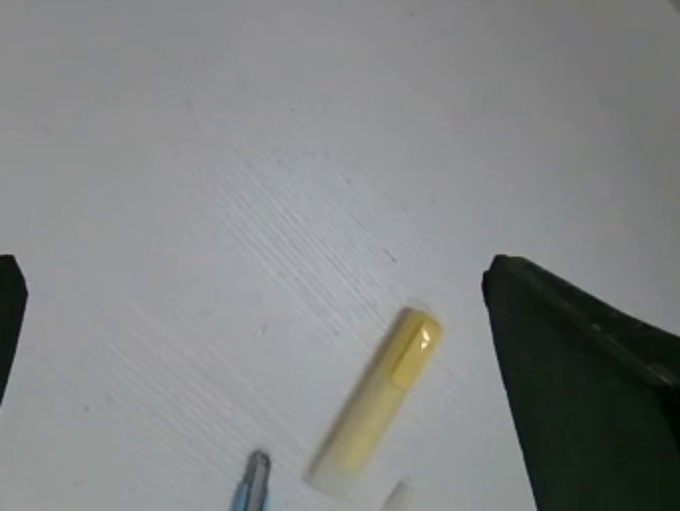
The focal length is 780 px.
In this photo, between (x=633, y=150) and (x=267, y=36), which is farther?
(x=633, y=150)

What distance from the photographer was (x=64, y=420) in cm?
40.5

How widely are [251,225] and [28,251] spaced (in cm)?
12.0

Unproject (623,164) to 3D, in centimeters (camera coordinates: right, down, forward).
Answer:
(19.0, -6.2, 53.3)

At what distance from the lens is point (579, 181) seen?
1.706ft

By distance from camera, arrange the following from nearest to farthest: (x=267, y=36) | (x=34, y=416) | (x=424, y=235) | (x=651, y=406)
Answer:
(x=651, y=406), (x=34, y=416), (x=267, y=36), (x=424, y=235)

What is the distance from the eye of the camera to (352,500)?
472 mm

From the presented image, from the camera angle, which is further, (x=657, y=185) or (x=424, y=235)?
(x=657, y=185)

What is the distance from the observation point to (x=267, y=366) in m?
0.446

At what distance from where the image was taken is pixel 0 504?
396mm

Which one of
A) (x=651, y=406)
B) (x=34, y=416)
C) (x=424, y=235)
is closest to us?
(x=651, y=406)

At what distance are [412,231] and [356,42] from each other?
11.8cm

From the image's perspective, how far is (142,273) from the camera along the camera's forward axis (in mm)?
415

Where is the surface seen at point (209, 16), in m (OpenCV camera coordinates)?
(-0.072, -0.132, 0.418)

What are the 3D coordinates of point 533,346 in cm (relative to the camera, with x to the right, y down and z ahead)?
(3.1, 1.4, 12.8)

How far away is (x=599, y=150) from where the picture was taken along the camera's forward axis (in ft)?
1.722

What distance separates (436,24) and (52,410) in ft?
1.026

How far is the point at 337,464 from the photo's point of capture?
45.8 centimetres

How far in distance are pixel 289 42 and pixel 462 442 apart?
0.265 metres

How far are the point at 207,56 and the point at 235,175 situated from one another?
2.67 inches

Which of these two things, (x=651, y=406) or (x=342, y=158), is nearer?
(x=651, y=406)

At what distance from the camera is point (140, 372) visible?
418 mm

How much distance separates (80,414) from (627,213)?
0.371m
